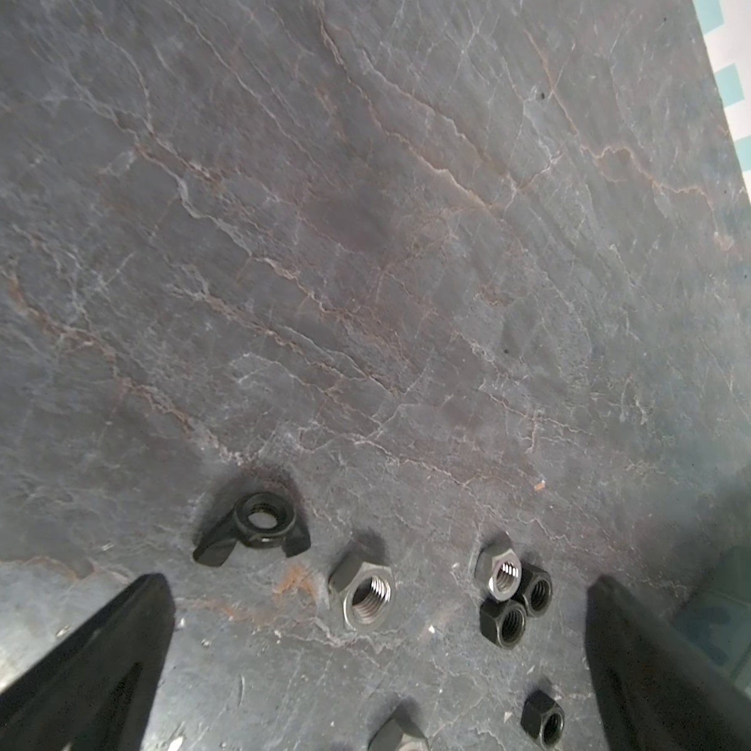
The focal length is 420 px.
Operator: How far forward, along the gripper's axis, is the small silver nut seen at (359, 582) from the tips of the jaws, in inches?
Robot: To be level with the small silver nut seen at (359, 582), the gripper must still advance 1.7 in.
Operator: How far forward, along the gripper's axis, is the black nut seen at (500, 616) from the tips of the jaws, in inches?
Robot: To be level with the black nut seen at (500, 616), the gripper must still advance 2.6 in.
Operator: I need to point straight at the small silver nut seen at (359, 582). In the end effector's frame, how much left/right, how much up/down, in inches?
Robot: The in-plane displacement from the gripper axis to the small silver nut seen at (359, 582) amounts to 0.2 in to the left and 2.0 in down.
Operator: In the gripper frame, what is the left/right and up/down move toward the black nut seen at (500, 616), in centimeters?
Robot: The in-plane displacement from the gripper axis to the black nut seen at (500, 616) amounts to 6.2 cm to the right and 10.1 cm down.
